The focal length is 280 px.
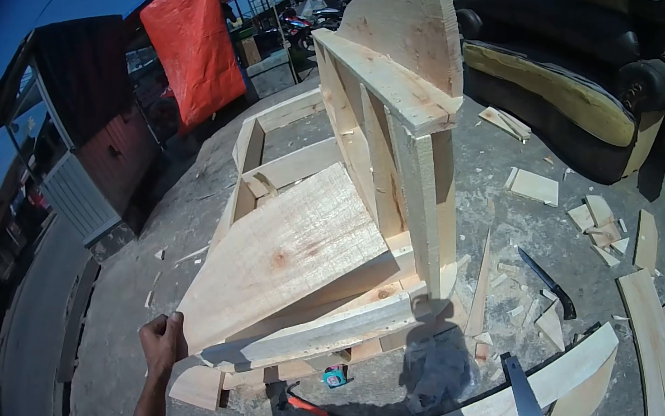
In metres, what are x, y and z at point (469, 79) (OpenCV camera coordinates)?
(0.791, -0.776, 1.373)

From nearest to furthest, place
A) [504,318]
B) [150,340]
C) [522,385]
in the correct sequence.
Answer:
1. [150,340]
2. [522,385]
3. [504,318]

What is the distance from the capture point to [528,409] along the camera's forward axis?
0.384 m

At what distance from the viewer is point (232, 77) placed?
2.323 m

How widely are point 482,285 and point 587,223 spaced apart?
1.577 feet

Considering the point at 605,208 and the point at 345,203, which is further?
the point at 605,208

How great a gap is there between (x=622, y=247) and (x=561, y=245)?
256 millimetres

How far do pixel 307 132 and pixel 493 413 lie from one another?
170.5cm

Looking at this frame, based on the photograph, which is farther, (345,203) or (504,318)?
(504,318)

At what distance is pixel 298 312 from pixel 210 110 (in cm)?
236.3

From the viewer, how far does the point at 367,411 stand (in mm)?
568

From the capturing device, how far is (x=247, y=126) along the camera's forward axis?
1746 millimetres

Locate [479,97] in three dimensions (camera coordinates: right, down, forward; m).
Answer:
(0.834, -0.661, 1.357)

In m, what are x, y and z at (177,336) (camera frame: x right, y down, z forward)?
(-0.273, 0.212, 0.385)

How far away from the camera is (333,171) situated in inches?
15.82

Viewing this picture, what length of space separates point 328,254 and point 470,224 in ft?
2.130

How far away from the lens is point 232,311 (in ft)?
1.321

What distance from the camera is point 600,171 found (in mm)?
710

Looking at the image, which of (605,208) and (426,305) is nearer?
(426,305)

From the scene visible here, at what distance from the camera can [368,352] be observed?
64.9 cm

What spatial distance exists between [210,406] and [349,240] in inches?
28.52

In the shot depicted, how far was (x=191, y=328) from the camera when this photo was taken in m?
0.405

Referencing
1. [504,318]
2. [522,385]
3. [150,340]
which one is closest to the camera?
[150,340]
